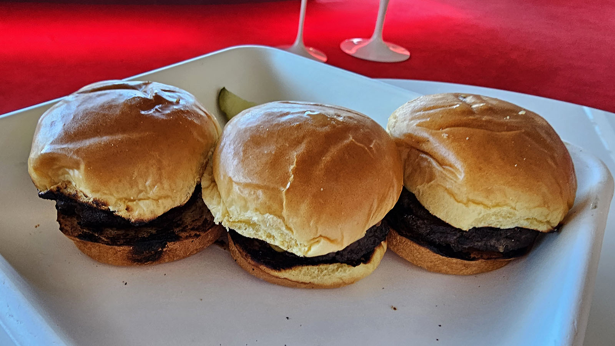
At what distance from the camera does the pickle slice appear?
[a] 11in
[b] 18in
[c] 7in
[d] 5in

[a]

Compute the depth of the wine glass base near (374, 50) in camera coordinates.
[a] 6in
[b] 11in
[c] 3in
[d] 21in

[d]

i need the depth for pixel (192, 266)
[a] 13in
[b] 8in
[c] 5in
[d] 19in

[b]

how far the bottom bun near (149, 249) from the pickle slice near (232, 103)
[a] 2in
[b] 3in
[c] 5in
[d] 1in

[c]

Depth estimate for the charred beef patty near (128, 230), please.
[a] 8in
[b] 2in
[c] 5in
[d] 3in

[a]

Tell me the distance from the viewpoint to the bottom bun near (149, 249).
[a] 8in
[b] 14in
[c] 4in

[a]

Say how far the wine glass base near (374, 50) is from the mini burger near (304, 192).
[a] 15in
[b] 9in
[c] 6in

[a]

For the log: distance between pixel (336, 266) and pixel (108, 135)? Round it.

4in

